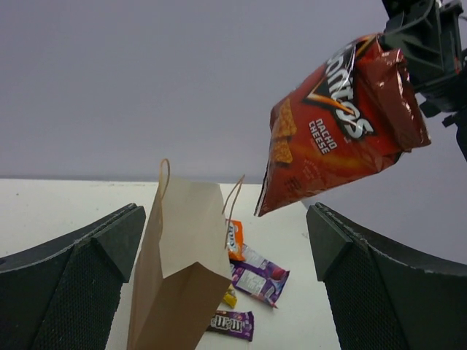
distance from fingertips to the paper bag at x=182, y=270?
[1] 0.50 meters [2] 0.25 meters [3] 0.99 meters [4] 0.13 meters
Answer: [2]
